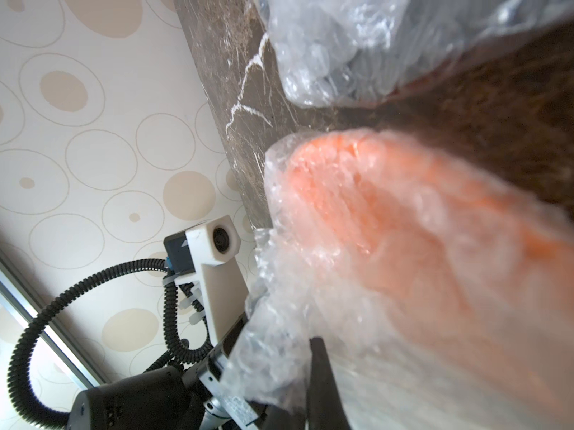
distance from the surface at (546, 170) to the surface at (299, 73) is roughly 0.08 meters
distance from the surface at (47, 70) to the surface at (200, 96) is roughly 0.23 meters
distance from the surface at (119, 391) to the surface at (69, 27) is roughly 0.52 meters
